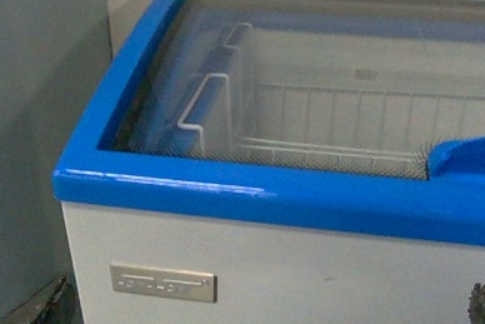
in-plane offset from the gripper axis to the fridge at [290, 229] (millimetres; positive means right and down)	(28, 91)
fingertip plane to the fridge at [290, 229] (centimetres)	16.0
